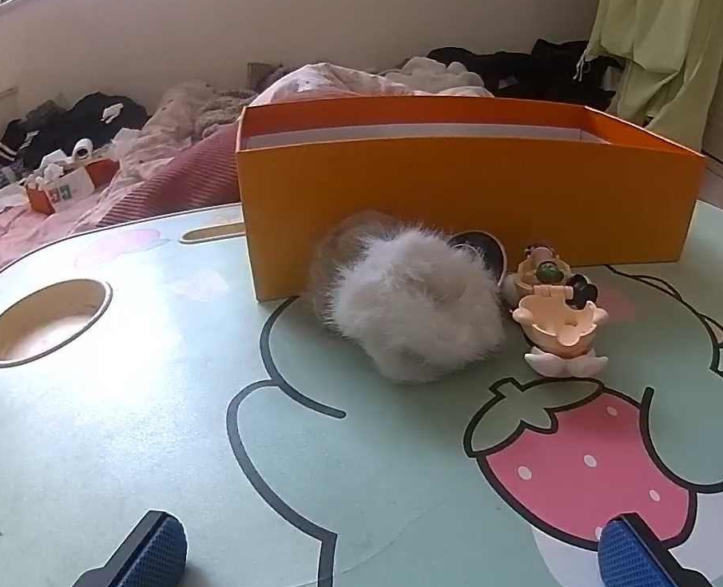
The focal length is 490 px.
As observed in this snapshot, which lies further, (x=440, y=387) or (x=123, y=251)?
(x=123, y=251)

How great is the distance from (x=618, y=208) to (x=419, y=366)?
5.75 inches

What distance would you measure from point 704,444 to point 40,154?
1376mm

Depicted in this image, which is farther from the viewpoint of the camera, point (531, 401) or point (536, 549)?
point (531, 401)

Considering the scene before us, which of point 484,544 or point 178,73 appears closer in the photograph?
point 484,544

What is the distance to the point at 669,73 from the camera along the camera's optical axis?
33.31 inches

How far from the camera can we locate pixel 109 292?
224 millimetres

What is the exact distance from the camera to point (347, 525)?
119mm

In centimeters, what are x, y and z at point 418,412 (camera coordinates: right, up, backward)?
(1.8, -3.8, -15.5)

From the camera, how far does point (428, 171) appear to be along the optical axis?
0.652 feet

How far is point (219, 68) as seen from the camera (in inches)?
50.81

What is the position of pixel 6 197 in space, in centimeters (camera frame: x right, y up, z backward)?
(-80.9, 25.7, -90.5)

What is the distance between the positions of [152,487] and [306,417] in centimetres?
5.4

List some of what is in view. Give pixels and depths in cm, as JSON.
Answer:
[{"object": "orange box", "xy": [463, 205], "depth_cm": 21.0}]

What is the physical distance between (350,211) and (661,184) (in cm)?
16.1

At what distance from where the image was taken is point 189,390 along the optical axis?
6.52 inches

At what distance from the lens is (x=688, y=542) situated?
0.338 ft

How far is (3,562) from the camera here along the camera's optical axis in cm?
10.0
